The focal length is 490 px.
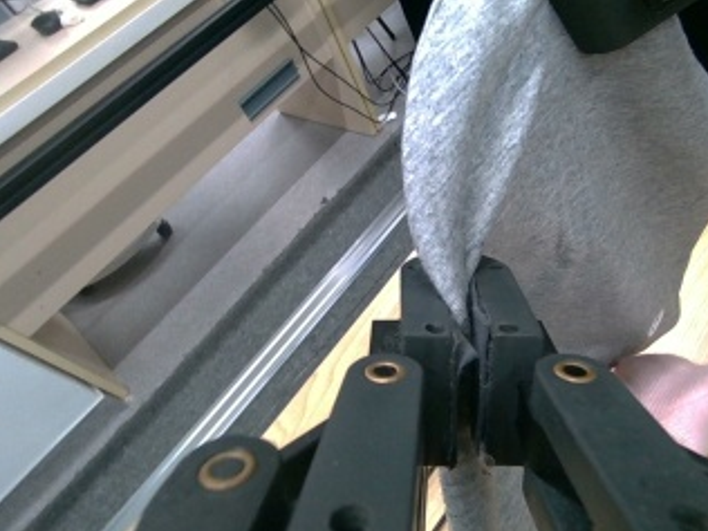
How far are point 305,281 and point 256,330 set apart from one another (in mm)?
191

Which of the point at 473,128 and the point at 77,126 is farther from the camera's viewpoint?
the point at 77,126

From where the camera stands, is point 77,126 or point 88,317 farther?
point 88,317

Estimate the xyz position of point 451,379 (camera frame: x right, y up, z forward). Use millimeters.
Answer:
(17, -19, 81)

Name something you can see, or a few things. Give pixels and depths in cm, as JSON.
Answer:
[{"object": "grey fabric", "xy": [554, 166], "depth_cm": 13.5}]

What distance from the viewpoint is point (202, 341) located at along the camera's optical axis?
142.5cm

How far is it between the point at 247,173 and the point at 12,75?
0.843 m

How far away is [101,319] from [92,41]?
3.021ft

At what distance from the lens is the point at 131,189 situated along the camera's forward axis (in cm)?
124.9

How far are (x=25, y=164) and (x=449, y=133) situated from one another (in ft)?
2.896

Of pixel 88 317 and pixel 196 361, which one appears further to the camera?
pixel 88 317

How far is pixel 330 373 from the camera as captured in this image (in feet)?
1.593

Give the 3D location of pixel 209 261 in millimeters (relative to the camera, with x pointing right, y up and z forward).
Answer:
(-464, 14, 1635)

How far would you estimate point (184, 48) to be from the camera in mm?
889

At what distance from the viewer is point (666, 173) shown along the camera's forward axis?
0.530 feet

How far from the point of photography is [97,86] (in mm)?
1097

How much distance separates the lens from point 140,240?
1.739 meters

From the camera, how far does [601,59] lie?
0.423 feet
